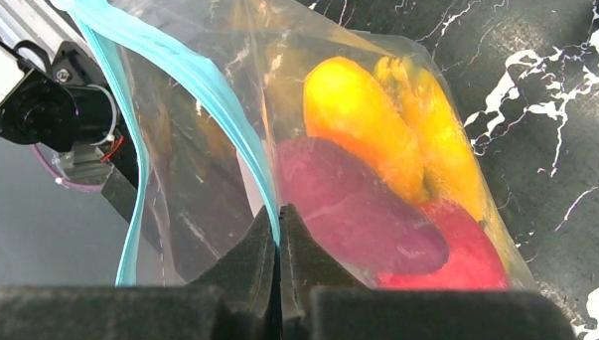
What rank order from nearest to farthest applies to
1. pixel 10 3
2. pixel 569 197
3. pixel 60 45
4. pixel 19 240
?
1. pixel 569 197
2. pixel 60 45
3. pixel 10 3
4. pixel 19 240

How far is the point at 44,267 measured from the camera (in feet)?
1.80

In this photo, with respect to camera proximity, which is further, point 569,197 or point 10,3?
point 10,3

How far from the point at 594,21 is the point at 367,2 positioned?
157 millimetres

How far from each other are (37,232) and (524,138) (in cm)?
56.2

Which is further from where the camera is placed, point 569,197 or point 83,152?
point 83,152

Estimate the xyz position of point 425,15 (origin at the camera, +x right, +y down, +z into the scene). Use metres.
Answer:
(0.096, -0.118, 0.329)

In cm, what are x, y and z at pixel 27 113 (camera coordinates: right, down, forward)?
(-22.7, -4.7, 34.7)

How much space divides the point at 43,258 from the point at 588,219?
1.940 feet

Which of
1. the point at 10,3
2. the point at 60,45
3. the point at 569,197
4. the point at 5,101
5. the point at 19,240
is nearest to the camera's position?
the point at 569,197

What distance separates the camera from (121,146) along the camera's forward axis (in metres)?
0.46

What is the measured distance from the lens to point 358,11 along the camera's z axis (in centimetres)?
34.8

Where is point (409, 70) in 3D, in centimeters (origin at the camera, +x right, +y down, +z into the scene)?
(8.6, -7.8, 33.7)

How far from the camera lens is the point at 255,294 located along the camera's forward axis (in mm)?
75

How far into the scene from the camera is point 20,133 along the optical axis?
0.35 meters

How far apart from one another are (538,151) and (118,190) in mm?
409

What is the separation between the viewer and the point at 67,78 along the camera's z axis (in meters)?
0.47

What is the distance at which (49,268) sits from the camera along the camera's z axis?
544mm

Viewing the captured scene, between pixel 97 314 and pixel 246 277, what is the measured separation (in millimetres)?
52

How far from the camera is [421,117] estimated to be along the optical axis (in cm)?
32.8

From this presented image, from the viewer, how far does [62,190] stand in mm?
516

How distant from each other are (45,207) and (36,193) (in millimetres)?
23

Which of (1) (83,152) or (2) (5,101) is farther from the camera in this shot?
(1) (83,152)
